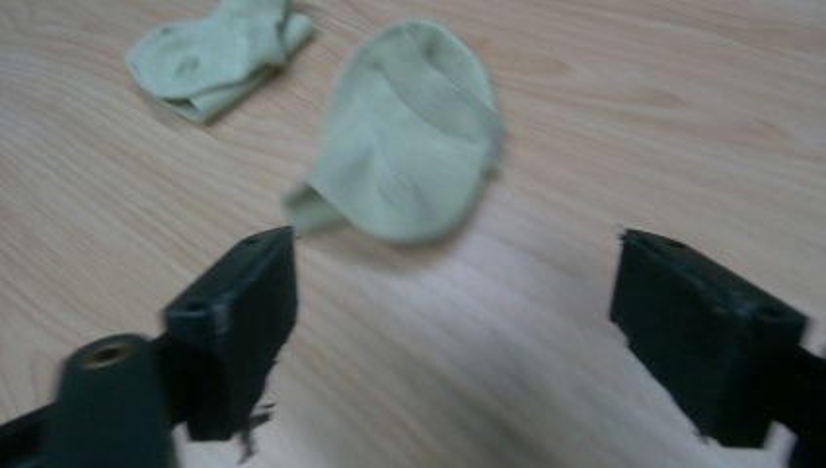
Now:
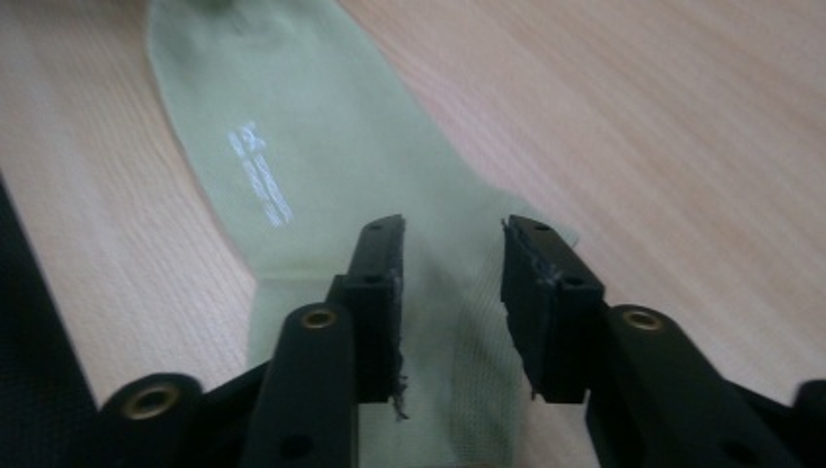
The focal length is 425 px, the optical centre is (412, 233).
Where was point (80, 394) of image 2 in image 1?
out of view
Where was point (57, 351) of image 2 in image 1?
out of view
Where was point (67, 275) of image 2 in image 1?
out of view
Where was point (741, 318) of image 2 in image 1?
out of view
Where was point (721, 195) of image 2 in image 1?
[376, 376]
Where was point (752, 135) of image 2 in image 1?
[407, 290]
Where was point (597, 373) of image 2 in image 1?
on the gripper
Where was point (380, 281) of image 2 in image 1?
on the gripper
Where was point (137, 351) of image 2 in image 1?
out of view
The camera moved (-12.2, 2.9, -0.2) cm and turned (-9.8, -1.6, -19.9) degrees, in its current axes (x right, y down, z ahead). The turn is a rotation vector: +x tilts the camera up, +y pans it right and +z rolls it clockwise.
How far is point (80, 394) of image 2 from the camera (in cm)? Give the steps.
In image 1: out of view, so can't triangulate
Depth ≈ 11.3 cm
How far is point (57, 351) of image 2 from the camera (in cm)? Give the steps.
In image 1: out of view, so can't triangulate
Depth ≈ 11.7 cm
